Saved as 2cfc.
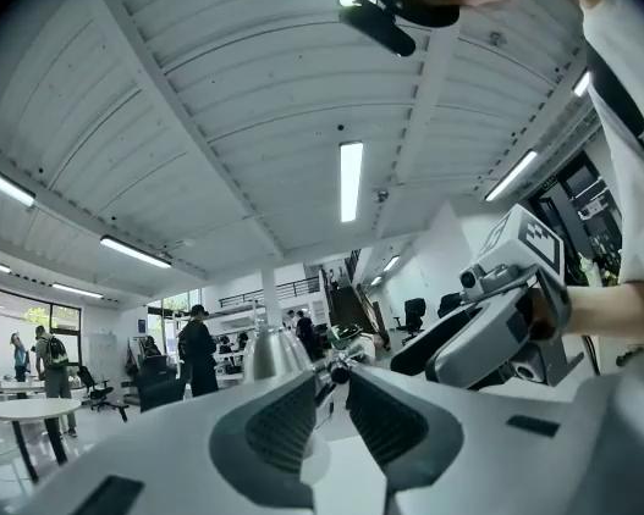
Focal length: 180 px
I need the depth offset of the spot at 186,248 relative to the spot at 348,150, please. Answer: Around 1.3 m deeper.
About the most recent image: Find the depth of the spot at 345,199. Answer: 2.1 m, roughly.
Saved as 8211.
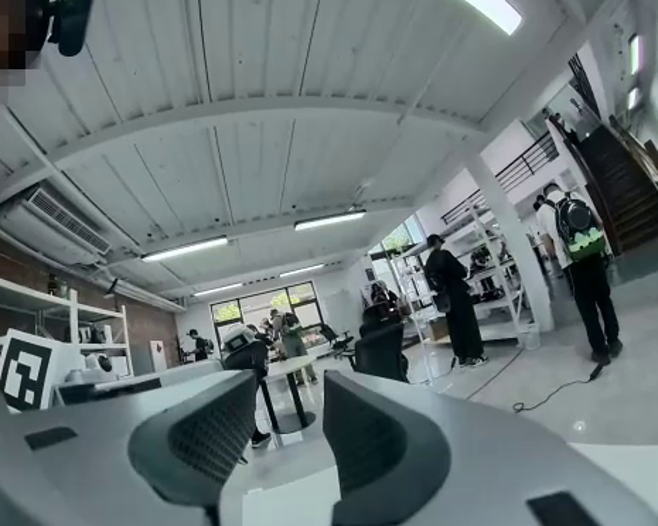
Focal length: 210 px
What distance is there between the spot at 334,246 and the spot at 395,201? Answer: Close to 1.5 m.
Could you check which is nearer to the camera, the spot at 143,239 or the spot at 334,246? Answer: Looks like the spot at 143,239.
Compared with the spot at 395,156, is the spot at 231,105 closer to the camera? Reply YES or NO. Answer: YES
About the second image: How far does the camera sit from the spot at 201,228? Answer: I'd estimate 2.7 m.
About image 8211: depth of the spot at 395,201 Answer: Approximately 4.0 m.
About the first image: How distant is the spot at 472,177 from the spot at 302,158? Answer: 2.9 m or so.
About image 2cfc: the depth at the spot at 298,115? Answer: Estimated at 1.5 m.
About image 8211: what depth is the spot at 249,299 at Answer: Maybe 3.9 m.
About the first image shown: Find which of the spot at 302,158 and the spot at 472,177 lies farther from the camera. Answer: It would be the spot at 472,177.
